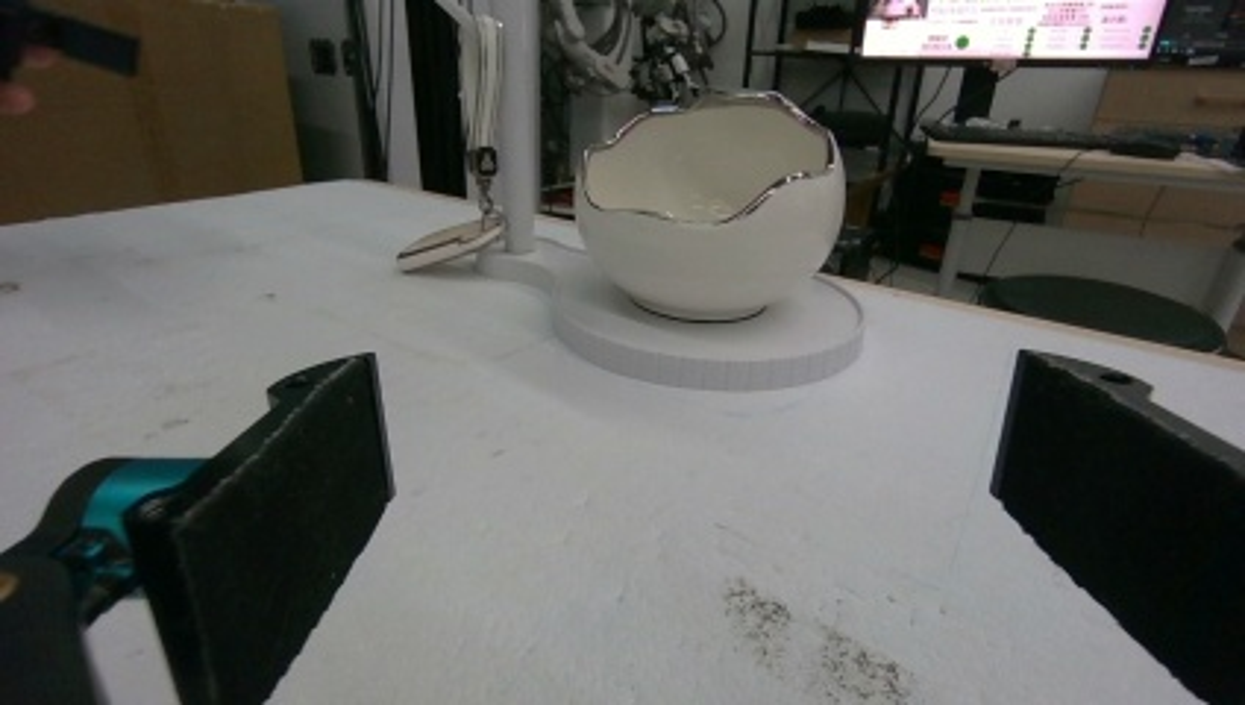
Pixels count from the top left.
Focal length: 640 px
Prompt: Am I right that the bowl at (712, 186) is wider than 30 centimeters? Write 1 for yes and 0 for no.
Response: 0

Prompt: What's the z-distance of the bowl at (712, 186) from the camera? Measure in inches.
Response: Roughly 14.3 inches.

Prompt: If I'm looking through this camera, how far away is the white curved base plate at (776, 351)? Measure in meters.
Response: It's roughly 0.291 meters from the lens.

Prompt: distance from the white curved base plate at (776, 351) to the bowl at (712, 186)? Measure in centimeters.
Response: The distance is about 12.0 centimeters.

